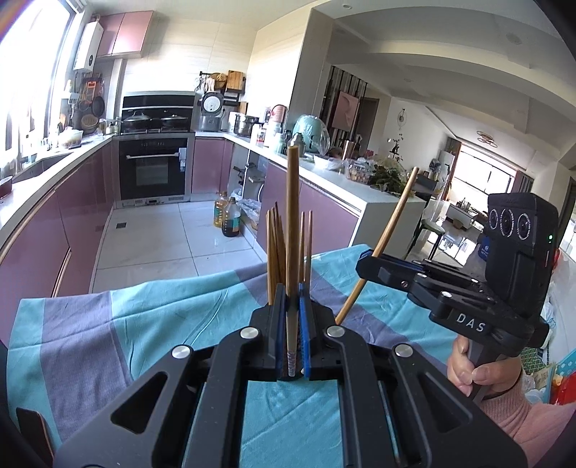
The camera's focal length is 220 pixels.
How far is the point at x=460, y=120 located from the cloth-covered table at pixel x=172, y=309 (centimetres)? Leave out the unit.
552.7
How far is the point at x=406, y=217 located from the point at x=185, y=262 (centimetres)? Leave out the unit.
147.8
How far is the point at x=385, y=191 located from the point at x=139, y=322 (centimetres)? Leave out the unit.
112.1
How far is the point at x=244, y=313 located from the point at x=179, y=265 (centimetres)? Leave out the unit.
130.7
Let me know the depth of the cloth-covered table at pixel x=172, y=309. [centimetres] Leave out the unit.
30.7
How far is the point at x=185, y=262 from me, looking through this camera (centimetres)? Leave out the unit.
149.0
distance from camera to the point at x=406, y=217 (centimetres)? Leave out the unit.
107.7
